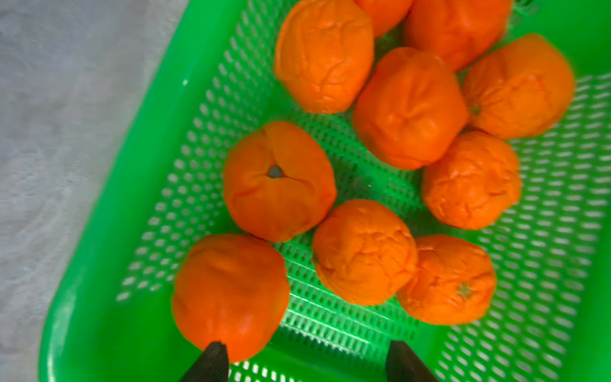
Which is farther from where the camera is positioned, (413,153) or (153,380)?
(413,153)

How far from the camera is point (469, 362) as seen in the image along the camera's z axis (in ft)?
0.572

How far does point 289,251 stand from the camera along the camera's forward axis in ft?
0.661

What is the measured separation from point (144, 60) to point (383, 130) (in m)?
0.192

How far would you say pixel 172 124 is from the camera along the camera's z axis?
11.6 centimetres

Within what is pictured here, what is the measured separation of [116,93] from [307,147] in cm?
16.5

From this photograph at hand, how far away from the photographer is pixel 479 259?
0.542 feet

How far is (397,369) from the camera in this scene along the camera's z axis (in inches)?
2.84

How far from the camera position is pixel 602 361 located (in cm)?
12.3

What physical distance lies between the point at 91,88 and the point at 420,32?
25.6cm

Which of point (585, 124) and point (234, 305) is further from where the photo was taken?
point (585, 124)

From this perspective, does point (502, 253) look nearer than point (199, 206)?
No

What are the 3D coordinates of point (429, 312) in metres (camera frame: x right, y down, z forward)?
(0.083, 0.076, 0.163)

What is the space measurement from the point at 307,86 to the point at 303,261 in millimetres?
121

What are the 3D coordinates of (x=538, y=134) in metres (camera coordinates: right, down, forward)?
(0.183, -0.041, 0.198)

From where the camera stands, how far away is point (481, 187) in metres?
0.165

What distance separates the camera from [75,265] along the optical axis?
4.06 inches

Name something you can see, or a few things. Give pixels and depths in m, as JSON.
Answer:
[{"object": "loose orange", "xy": [229, 293], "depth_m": 0.129}]
